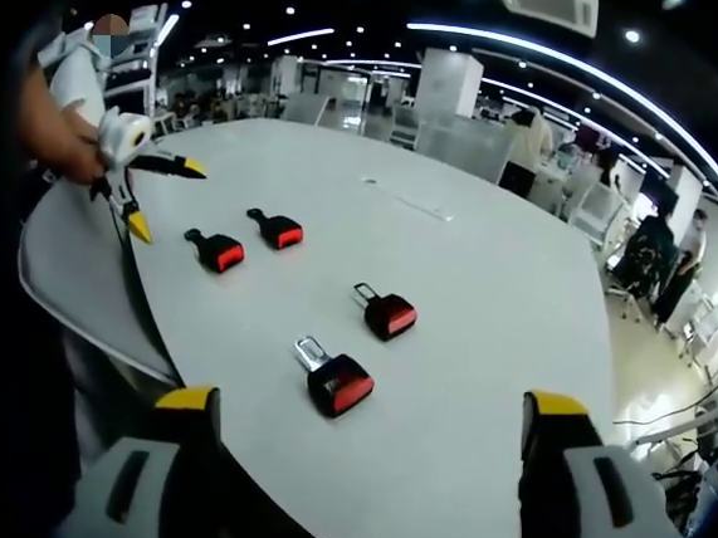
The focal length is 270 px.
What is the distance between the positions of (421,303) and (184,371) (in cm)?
30.9

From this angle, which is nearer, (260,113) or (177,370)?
(177,370)

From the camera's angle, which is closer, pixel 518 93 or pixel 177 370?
pixel 177 370

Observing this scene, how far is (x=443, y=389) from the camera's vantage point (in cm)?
25.4

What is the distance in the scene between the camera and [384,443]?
0.660 ft

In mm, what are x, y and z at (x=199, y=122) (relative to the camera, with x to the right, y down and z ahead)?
(-3324, -3085, 4182)

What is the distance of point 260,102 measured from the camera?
4581mm

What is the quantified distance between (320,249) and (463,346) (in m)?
0.26

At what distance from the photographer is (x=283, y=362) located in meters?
0.26

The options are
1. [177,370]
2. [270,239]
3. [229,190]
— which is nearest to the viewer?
[177,370]

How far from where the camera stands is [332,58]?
5566 mm

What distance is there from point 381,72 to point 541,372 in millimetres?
7266

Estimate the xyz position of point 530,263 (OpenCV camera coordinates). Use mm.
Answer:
(382, -15, 506)

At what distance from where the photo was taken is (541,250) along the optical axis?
0.57 m

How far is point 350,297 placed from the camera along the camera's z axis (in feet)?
1.14

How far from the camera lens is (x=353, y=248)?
1.441ft

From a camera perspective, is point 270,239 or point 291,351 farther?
point 270,239

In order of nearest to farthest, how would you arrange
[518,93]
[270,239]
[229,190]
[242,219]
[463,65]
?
[270,239], [242,219], [229,190], [463,65], [518,93]

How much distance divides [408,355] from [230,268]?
27.2 centimetres

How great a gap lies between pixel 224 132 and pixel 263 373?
149.4 centimetres

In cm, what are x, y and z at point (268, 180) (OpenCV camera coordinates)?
(-23.9, -23.6, 64.9)

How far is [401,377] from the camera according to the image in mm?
261

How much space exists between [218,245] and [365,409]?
0.966 ft
